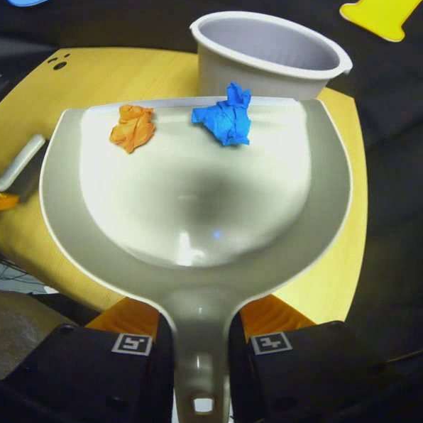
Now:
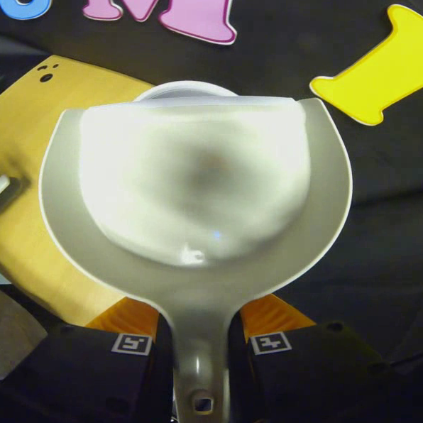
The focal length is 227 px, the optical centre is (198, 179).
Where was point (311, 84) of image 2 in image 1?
[341, 11]
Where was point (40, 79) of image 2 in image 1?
[53, 67]
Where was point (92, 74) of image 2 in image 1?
[111, 53]
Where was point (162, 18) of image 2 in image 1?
out of view
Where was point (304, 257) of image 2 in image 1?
on the gripper
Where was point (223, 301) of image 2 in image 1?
on the gripper
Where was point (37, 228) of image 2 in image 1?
hidden
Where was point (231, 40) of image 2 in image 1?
out of view
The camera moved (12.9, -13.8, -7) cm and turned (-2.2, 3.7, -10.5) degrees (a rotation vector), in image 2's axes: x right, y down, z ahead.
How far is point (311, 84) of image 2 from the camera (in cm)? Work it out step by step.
In image 1: (341, 11)
Lens distortion: too large to triangulate
Depth ~ 32.6 cm
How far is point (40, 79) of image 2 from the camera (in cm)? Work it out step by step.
In image 1: (53, 67)
Lens distortion: too large to triangulate
Depth ~ 61.7 cm
